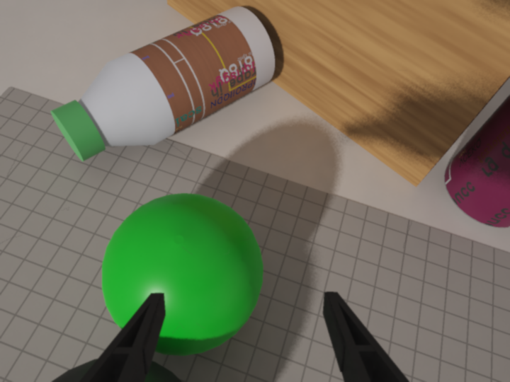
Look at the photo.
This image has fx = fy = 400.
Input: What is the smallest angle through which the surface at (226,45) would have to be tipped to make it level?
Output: 27°
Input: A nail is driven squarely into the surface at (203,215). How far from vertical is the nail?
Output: 23°
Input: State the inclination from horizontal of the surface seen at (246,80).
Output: 82°
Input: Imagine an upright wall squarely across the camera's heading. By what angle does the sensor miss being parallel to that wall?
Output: 59°
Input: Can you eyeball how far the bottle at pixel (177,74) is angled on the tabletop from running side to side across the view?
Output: 40°
